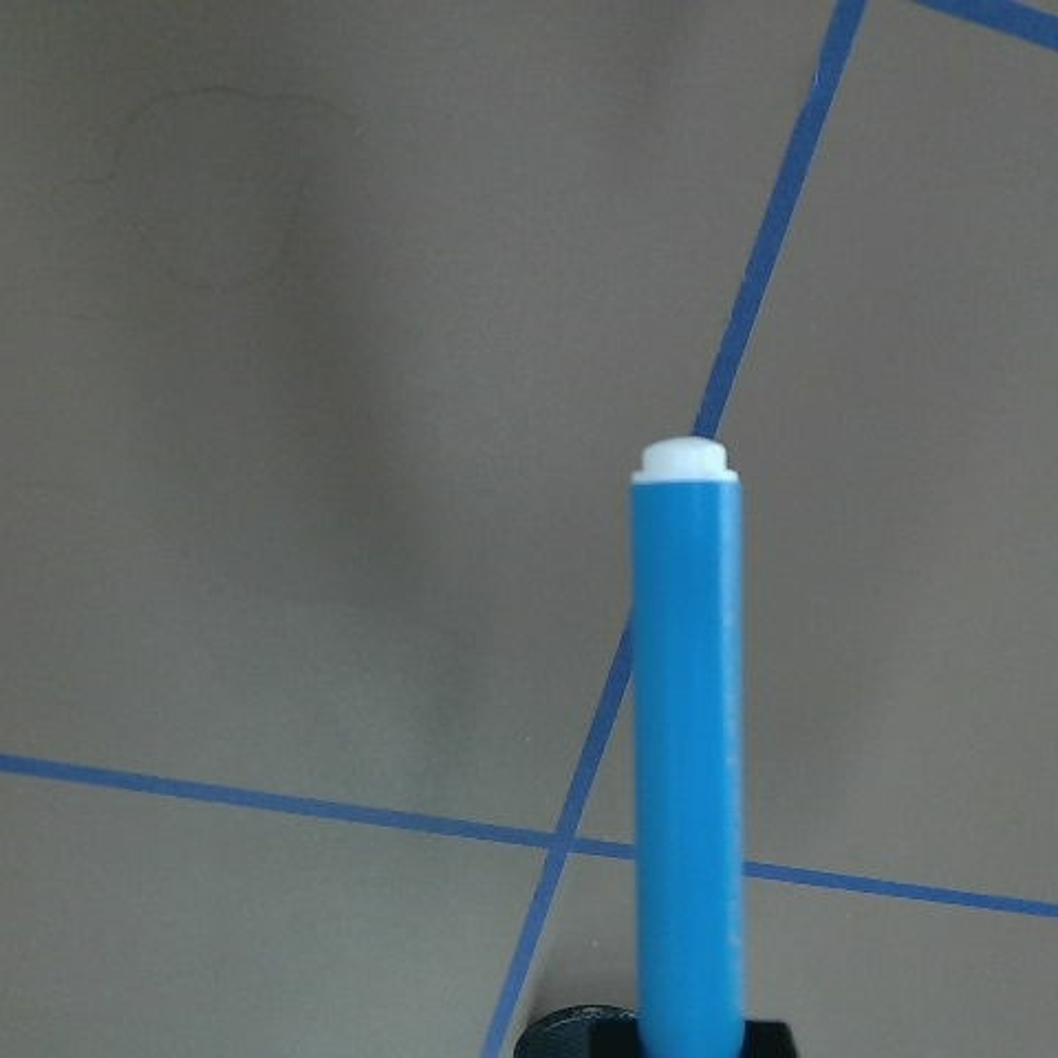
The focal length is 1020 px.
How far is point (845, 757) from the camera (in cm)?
49.8
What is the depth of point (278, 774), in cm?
46.9
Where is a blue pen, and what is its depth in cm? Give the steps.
Pixel: (684, 486)
Edge pixels: (639, 747), (740, 746)
Apparent size = sqrt((740 - 639)^2 + (747 - 746)^2) = 101 px
Real size: about 1.4 cm
Distance = focal length * real size / apparent size = 1020 * 1.4 / 101 = 14.1 cm
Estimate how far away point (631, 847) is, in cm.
50.8
